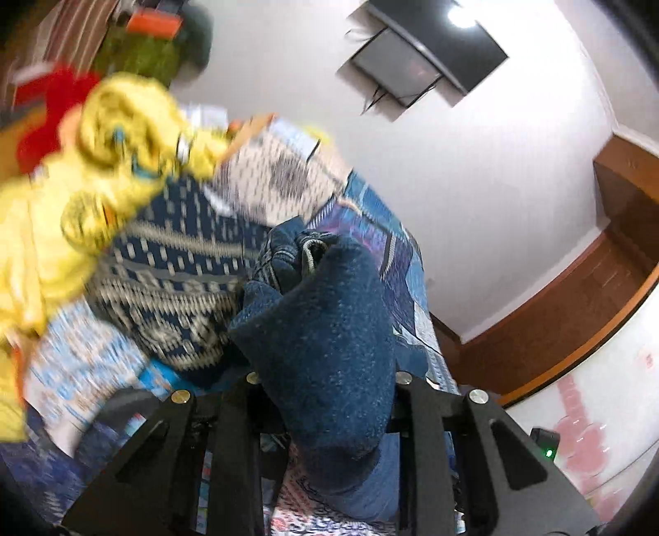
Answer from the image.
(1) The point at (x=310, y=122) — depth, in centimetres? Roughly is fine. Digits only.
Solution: 123
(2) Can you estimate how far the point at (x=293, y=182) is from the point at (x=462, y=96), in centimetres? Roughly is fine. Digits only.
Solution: 122
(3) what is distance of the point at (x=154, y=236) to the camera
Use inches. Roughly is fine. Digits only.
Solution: 9
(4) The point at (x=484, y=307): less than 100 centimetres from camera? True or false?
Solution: false
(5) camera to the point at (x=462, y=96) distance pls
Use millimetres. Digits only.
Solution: 1024
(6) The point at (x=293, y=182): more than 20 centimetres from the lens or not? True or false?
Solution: true
